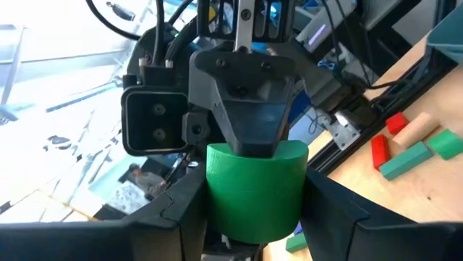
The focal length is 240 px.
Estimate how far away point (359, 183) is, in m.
0.421
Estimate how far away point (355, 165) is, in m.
0.460
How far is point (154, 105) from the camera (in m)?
0.162
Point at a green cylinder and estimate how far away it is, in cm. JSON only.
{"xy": [256, 185], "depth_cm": 7.5}
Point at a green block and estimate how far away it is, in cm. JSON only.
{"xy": [418, 153], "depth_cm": 34.3}
